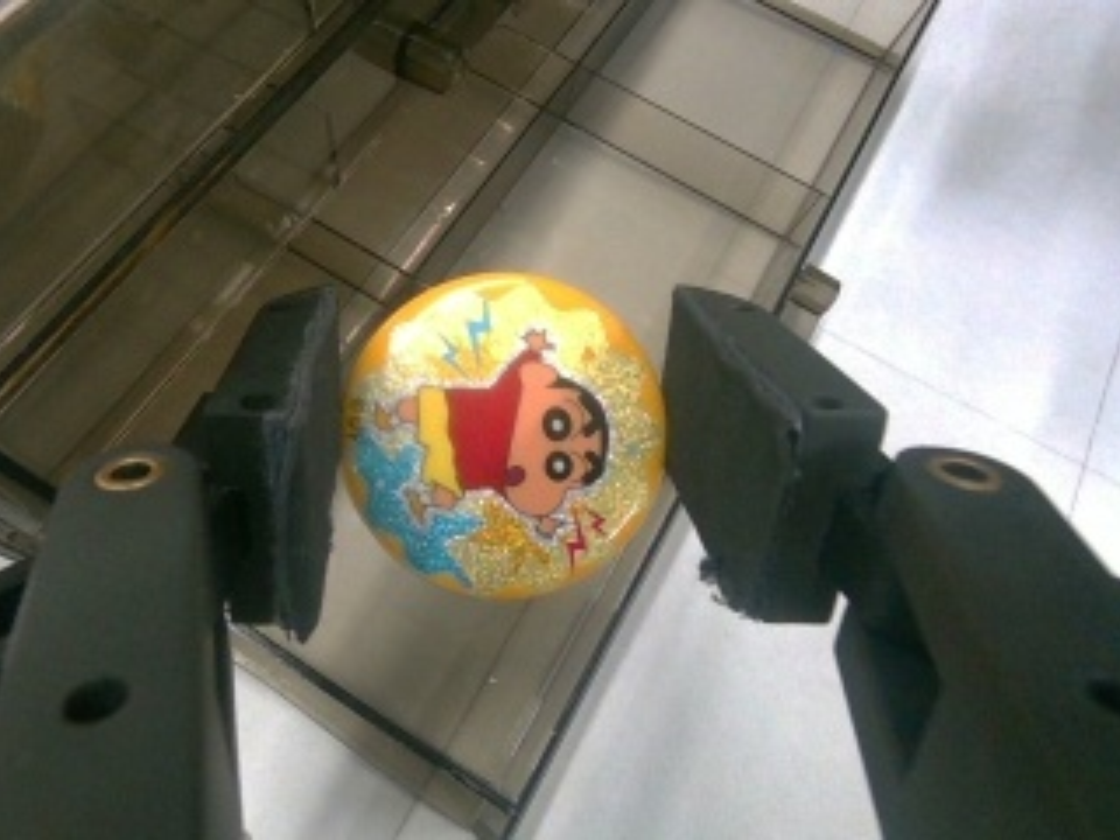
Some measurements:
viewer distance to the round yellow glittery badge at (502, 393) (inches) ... 3.6
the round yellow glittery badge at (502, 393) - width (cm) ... 3.9
